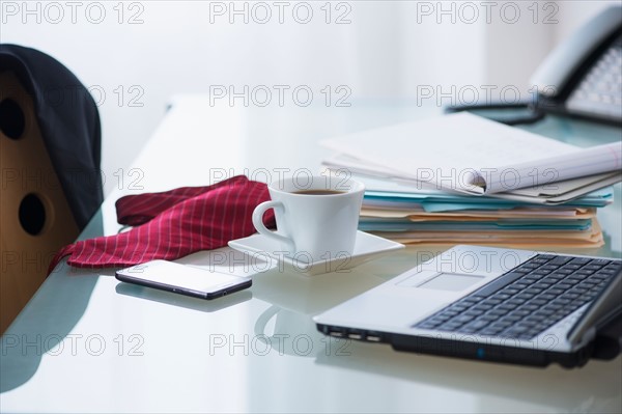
- Estimate the white coffee cup at (313, 216)'s real width, not how big it looks in the image. Reply in plain English.
- 0.3 feet or so.
- Work out whether the laptop key at (499, 283) or the stack of paper at (472, 182) is the more distant one. Reply in plain English.
- The stack of paper is more distant.
- The stack of paper at (472, 182), length end to end? Reply in plain English.
- Looks like 0.9 feet.
- how far away is the red striped tie at (172, 225) from the camera in this shot
Reply in plain English.
- It's roughly 4.3 feet from the lens.
